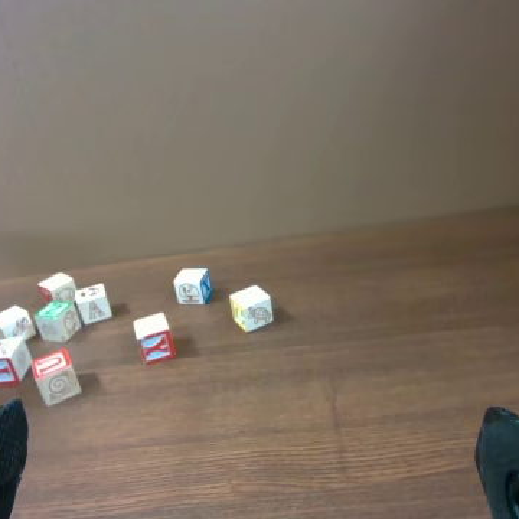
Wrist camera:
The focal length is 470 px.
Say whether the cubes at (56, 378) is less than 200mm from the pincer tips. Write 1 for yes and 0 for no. 0
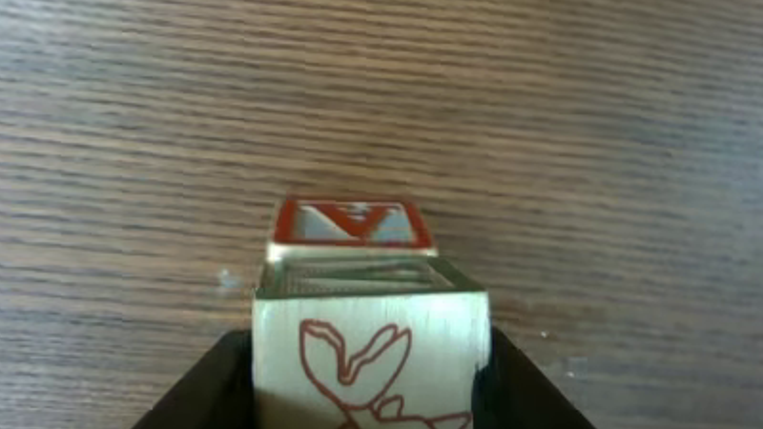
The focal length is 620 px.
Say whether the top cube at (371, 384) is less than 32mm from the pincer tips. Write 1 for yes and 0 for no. 1
